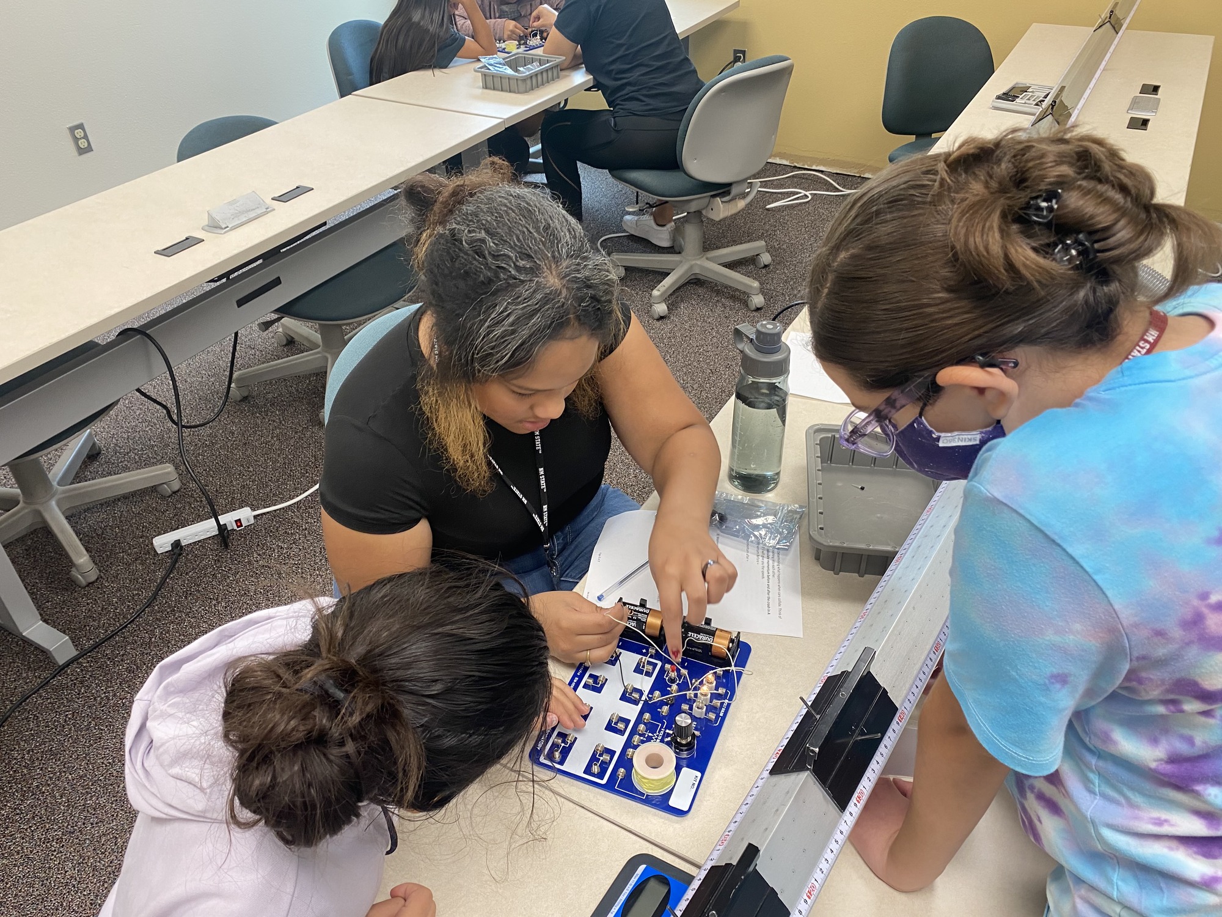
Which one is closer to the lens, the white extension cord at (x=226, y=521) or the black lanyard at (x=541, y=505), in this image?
the black lanyard
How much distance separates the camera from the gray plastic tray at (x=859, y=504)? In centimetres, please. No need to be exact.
123cm
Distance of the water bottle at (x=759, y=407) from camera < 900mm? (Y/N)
N
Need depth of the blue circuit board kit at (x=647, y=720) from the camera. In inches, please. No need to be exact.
41in
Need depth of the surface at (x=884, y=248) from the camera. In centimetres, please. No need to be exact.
84cm
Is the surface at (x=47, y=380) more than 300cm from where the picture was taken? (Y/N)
N
